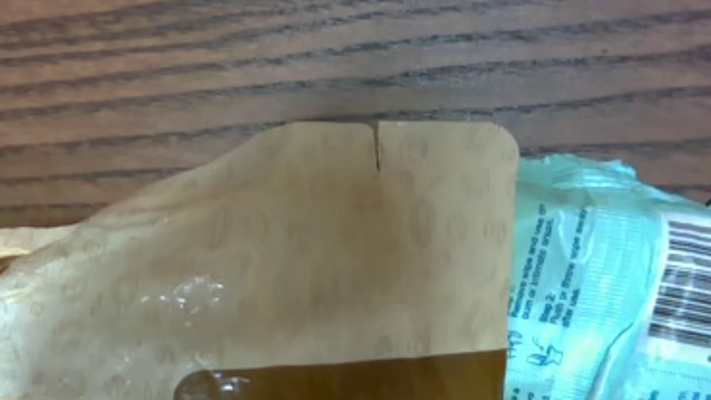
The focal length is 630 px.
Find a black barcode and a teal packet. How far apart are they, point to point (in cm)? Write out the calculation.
Black barcode: pixel (690, 300), depth ≈ 12.0 cm
Teal packet: pixel (648, 270), depth ≈ 12.1 cm
Offset across the image ≈ 1.0 cm
Depth offset = 12.1 - 12.0 = 0.1 cm
Distance = √(offset across the image² + depth offset²) = √(1.0² + 0.1²) = 1.0 cm
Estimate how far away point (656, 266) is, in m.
0.121
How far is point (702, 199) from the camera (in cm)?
13.9
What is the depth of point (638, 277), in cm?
12.1
